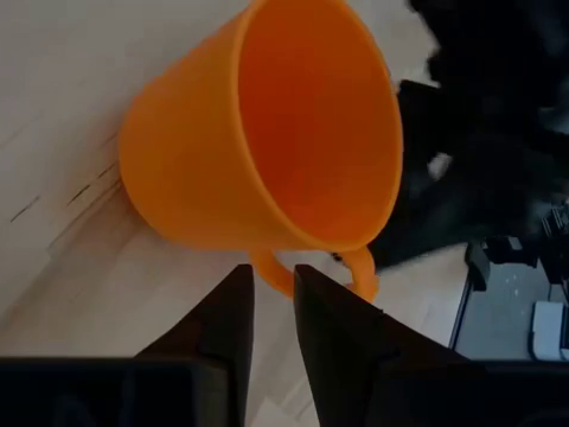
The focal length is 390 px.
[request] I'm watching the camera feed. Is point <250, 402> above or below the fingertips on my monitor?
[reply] In the frame, point <250, 402> is below the fingertips.
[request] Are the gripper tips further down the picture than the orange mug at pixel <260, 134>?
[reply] Yes.
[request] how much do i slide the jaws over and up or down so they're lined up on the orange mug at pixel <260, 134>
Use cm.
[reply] In the plane perpendicular to the gripper's axis, the tool must move to align with the orange mug at pixel <260, 134> by 0.1 cm to the left and 2.9 cm up.
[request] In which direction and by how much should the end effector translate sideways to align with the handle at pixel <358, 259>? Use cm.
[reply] The lateral offset of the handle at pixel <358, 259> from the gripper fingertips is 4.0 cm to the right.
